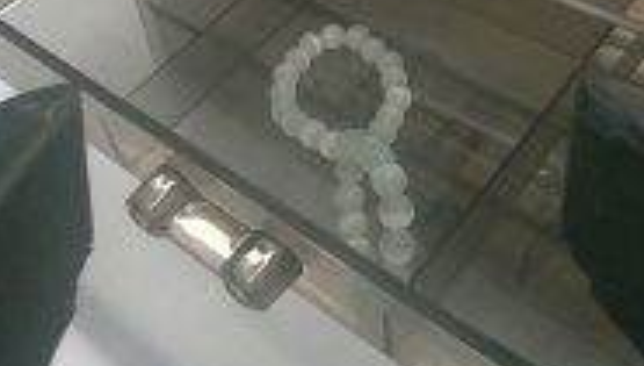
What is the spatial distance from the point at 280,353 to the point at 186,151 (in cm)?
9.9

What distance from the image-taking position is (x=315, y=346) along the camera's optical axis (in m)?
0.216

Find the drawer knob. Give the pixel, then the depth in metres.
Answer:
(214, 242), 0.141 metres

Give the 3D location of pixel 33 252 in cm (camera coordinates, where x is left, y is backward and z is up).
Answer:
(3.1, -8.0, -0.8)

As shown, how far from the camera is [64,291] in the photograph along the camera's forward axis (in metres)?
0.089

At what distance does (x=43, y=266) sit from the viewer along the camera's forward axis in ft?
0.274

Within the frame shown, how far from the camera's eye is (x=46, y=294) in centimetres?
8.4

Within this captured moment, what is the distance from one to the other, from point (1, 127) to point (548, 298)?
169mm

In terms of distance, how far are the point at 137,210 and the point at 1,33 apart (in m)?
0.052

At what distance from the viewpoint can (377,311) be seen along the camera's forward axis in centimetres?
12.6

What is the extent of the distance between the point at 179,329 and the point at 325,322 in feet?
0.140

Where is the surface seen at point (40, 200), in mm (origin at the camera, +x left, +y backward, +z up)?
(31, -82, -2)

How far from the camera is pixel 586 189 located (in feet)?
0.320

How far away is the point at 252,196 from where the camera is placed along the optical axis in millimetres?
126

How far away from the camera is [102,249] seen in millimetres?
240
